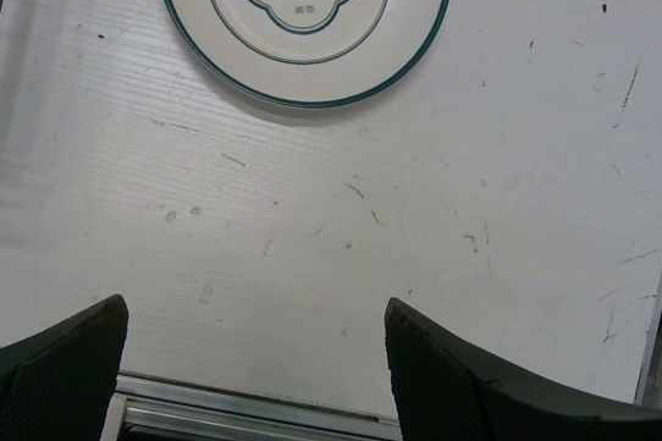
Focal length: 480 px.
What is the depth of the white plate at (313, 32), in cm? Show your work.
Actual span ≈ 15.8 cm
Edge pixels: (180, 31), (436, 31)
Span in pixels = 436 - 180 = 256 px
Depth = focal length × actual span / span in pixels = 480 × 15.8 / 256 = 29.6 cm
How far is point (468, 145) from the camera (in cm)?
31.6
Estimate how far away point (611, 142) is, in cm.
32.8
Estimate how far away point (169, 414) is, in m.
0.300
